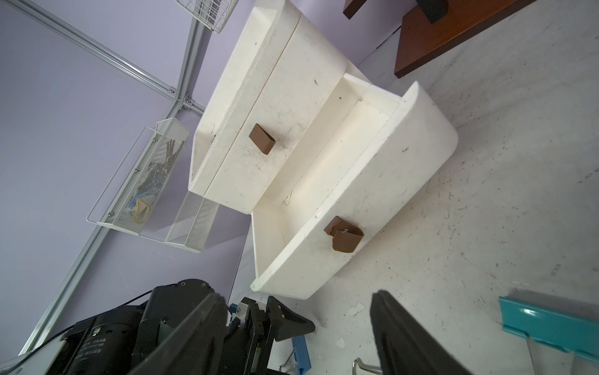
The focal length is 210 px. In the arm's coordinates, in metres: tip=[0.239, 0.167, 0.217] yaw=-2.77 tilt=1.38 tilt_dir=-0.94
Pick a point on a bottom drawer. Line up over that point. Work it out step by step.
Bottom drawer: pixel (369, 154)
Going straight down, the gripper lands at: (488, 357)
Error right in the picture ≈ 0.030 m, after correcting for the viewing angle (in raw pixels, the point is left of the landing spot)
Error up in the picture ≈ 0.116 m
Picture right, in the arm's axes = (cos(yaw), sin(yaw)) = (cos(-2.77), sin(-2.77)) = (-0.932, -0.363)
Picture up, in the arm's axes = (-sin(yaw), cos(yaw)) = (0.363, -0.932)
Move = error right × picture right + error up × picture up = 0.030 × (-0.932, -0.363) + 0.116 × (0.363, -0.932) = (0.014, -0.119) m
New position = tip + move = (0.239, 0.167) + (0.014, -0.119) = (0.253, 0.048) m
Distance to move = √(0.014² + (-0.119)²) = 0.120 m
Already lined up (within 0.02 m)? 0.120 ≥ 0.02, so no
